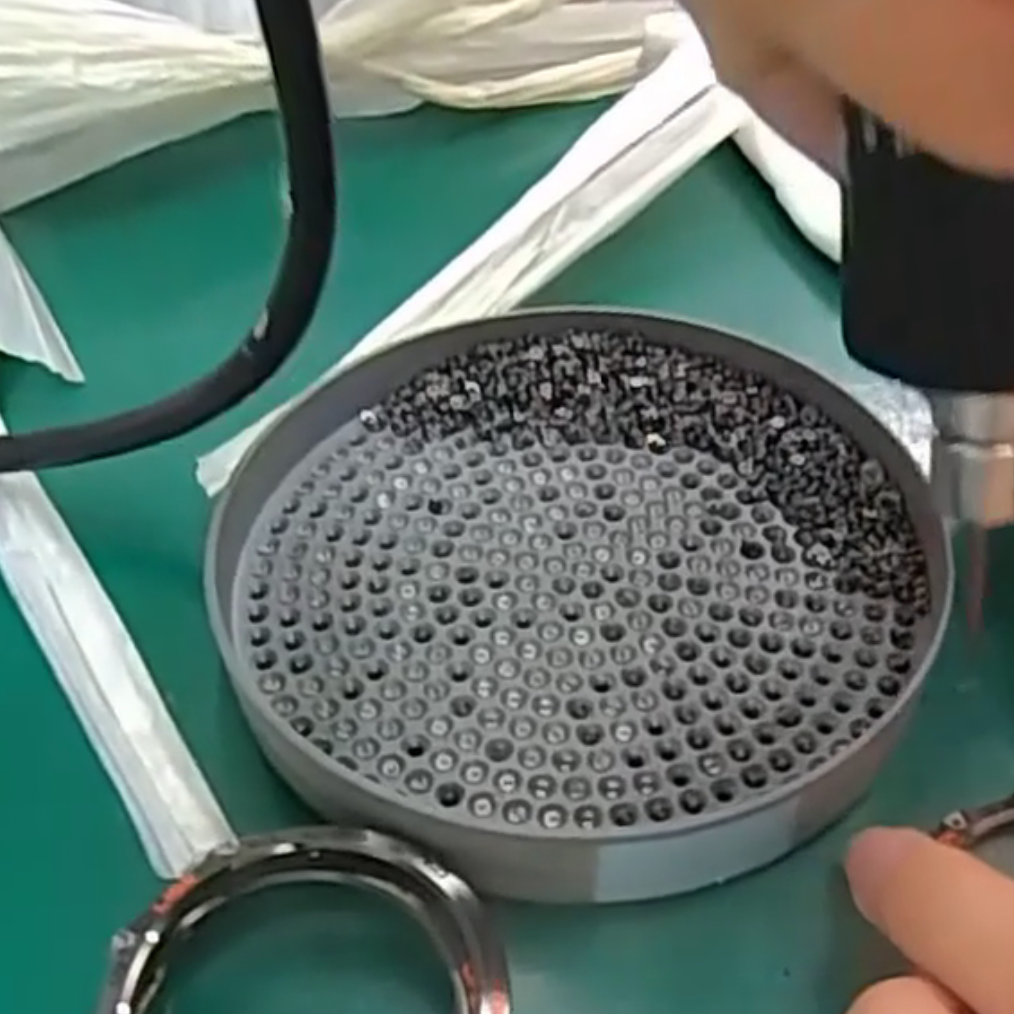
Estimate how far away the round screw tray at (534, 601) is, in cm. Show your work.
Edge pixels: (206, 601), (951, 601)
Physical size ≈ 12.3 cm
Size in the image = 951 − 206 = 745 px
Focal length ≈ 1200 px
Depth = focal length × physical size / size in the image = 1200 × 12.3 / 745 = 19.8 cm
